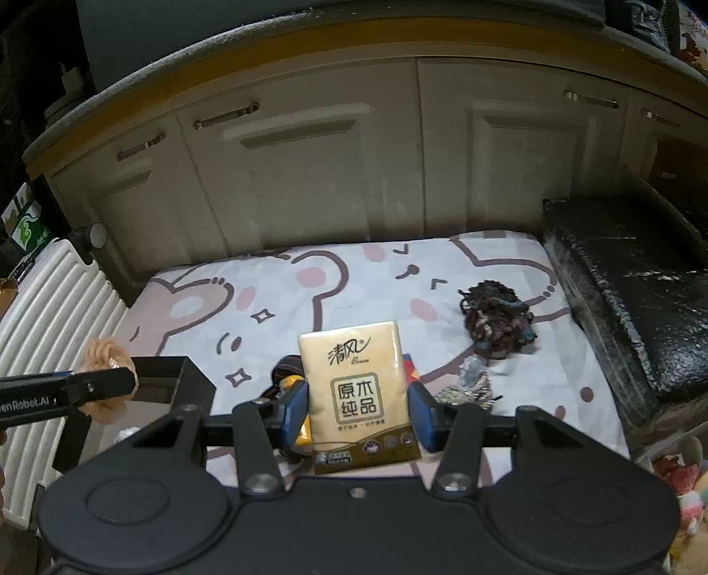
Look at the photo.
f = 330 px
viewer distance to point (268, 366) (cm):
38.6
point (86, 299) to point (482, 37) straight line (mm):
714
